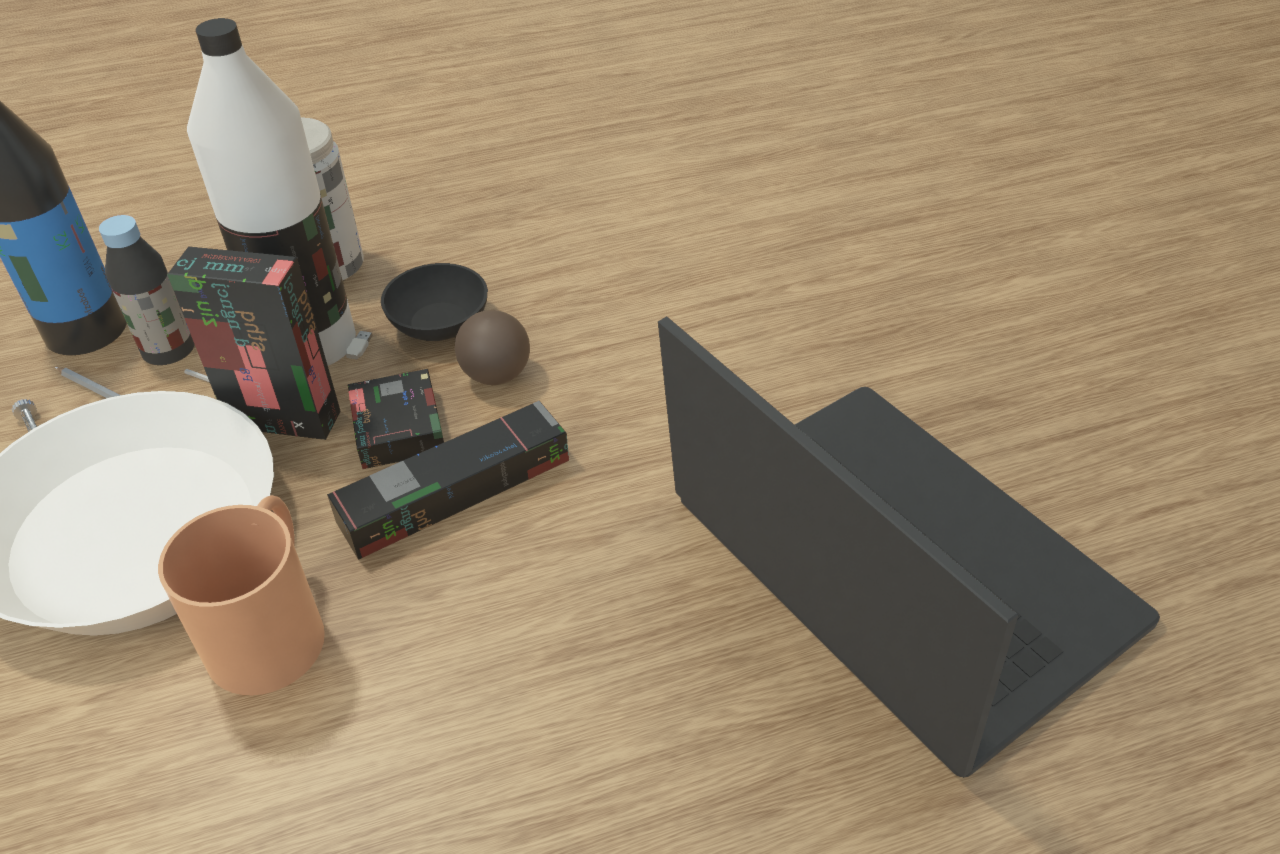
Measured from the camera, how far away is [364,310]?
1.101 meters

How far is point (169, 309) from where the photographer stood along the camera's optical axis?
1.019m

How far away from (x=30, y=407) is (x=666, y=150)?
70.8cm

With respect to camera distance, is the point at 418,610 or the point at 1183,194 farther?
the point at 1183,194

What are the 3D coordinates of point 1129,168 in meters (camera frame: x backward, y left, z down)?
(-1.255, -0.543, -0.287)

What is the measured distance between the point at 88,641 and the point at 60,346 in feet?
1.136

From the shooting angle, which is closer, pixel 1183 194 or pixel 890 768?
pixel 890 768

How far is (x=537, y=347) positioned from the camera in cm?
105.9

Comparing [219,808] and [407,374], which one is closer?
[219,808]

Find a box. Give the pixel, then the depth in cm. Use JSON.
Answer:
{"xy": [448, 478], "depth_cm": 89.6}

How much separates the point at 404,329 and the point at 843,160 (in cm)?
54.8

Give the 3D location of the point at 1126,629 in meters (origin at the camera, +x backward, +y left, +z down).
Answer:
(-0.814, -0.350, 0.146)

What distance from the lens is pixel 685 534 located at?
89.8 centimetres

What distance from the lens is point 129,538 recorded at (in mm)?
899

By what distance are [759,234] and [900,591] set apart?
582mm

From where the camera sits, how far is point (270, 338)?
90.0 centimetres

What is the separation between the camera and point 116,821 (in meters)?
0.737

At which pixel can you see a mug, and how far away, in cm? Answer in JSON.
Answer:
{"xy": [254, 623], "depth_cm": 74.9}

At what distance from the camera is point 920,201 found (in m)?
1.216
